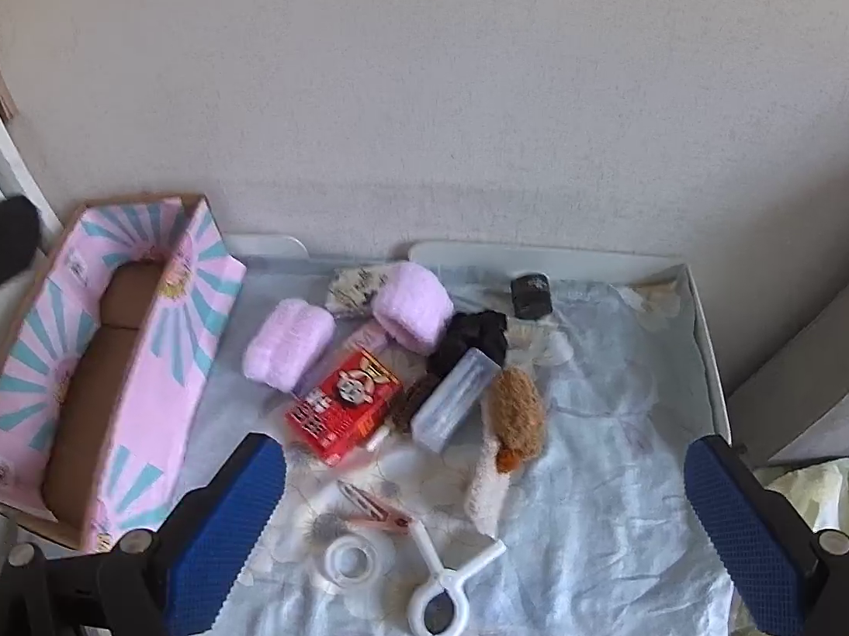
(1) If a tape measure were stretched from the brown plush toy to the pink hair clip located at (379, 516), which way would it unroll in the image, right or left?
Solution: left
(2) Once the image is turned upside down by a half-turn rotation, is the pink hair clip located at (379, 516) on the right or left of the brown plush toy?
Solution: right
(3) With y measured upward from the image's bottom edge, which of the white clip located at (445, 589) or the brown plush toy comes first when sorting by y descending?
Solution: the brown plush toy
